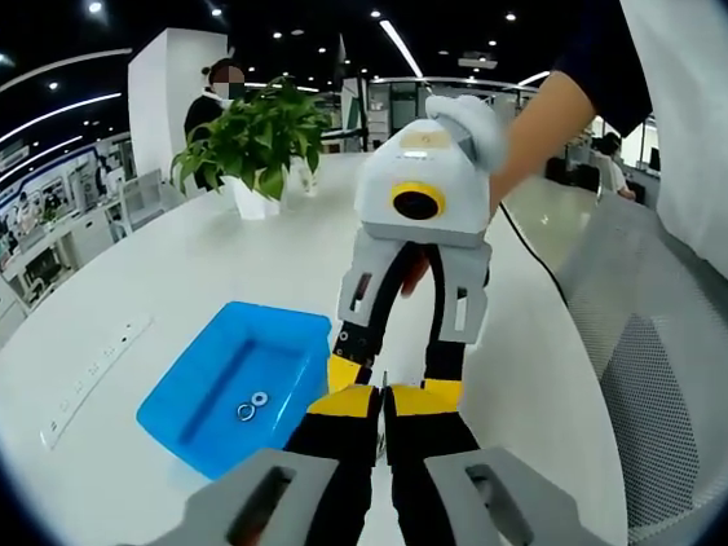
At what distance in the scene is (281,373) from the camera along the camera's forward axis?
24.8 centimetres

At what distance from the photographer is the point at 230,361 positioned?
256 millimetres

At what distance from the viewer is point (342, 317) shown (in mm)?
169

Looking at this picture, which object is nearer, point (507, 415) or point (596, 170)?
point (507, 415)

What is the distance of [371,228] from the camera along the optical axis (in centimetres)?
16.5

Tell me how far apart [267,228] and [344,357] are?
1.644 ft

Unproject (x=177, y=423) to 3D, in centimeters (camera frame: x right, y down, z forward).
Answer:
(-16.9, 13.6, 17.5)

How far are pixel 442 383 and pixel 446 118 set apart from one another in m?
0.147

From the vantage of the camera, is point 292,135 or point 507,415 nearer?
point 507,415

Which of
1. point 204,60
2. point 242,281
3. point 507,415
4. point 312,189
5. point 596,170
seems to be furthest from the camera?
point 596,170

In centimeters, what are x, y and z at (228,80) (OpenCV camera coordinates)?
(-83.4, -112.7, 118.3)

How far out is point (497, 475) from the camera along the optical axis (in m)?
0.045

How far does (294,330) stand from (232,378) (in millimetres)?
86

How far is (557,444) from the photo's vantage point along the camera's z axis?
148mm

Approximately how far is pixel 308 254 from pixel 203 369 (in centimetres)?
28.1

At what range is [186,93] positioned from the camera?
2.146 metres

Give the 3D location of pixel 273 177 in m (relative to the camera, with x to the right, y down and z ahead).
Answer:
(-0.195, -0.200, 0.536)

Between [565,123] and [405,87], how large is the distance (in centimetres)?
600.2

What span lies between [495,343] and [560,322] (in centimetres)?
10.0

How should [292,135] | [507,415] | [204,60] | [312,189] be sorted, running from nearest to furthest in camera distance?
[507,415] < [292,135] < [312,189] < [204,60]

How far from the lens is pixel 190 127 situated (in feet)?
3.737

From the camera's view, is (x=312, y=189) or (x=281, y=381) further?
(x=312, y=189)

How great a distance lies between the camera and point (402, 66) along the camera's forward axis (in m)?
4.419
